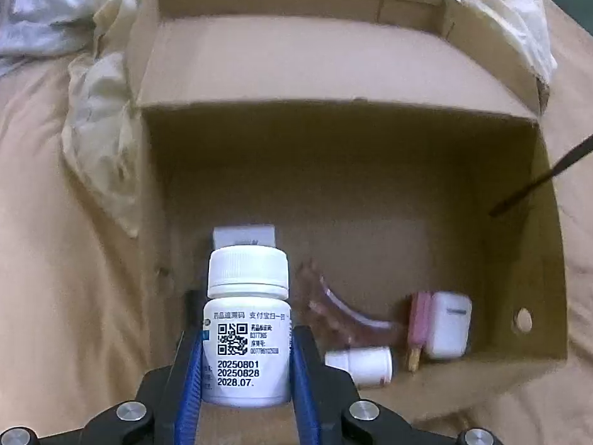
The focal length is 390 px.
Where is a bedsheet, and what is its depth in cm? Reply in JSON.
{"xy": [46, 316], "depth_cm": 28.2}
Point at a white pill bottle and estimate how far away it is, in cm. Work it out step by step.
Pixel: (248, 322)
Opposite edges: (246, 245), (246, 407)
Size in the image = 407 - 245 = 162 px
Physical size ≈ 4.6 cm
Distance = focal length · physical size / size in the image = 390 · 4.6 / 162 = 11.1 cm
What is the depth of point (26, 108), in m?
0.383
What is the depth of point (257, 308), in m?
0.107
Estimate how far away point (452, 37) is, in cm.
31.3
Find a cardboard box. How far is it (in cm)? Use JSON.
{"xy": [357, 114], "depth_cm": 21.9}
